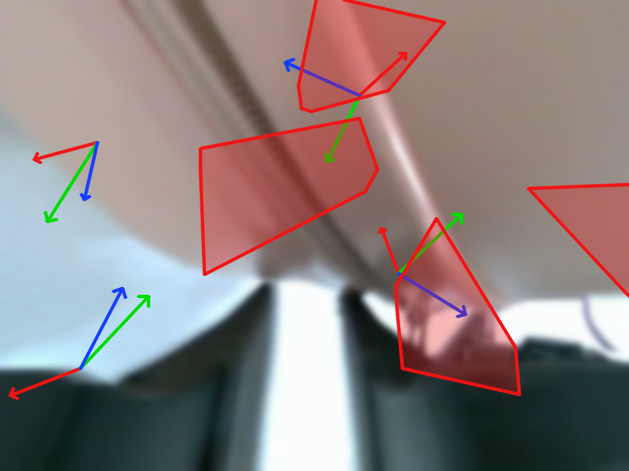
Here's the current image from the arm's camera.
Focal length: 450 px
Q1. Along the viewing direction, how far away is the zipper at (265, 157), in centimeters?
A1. 8.6

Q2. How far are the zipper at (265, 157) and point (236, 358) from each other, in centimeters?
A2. 4.1

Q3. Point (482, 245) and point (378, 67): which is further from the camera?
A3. point (482, 245)

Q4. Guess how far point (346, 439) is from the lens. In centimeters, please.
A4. 31.1

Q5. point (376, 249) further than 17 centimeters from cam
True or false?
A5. false

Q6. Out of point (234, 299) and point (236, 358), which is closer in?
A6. point (236, 358)

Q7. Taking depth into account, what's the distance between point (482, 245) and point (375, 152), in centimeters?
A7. 2.9

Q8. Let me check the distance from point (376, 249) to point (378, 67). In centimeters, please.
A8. 4.1

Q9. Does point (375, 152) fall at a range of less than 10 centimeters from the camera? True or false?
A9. true

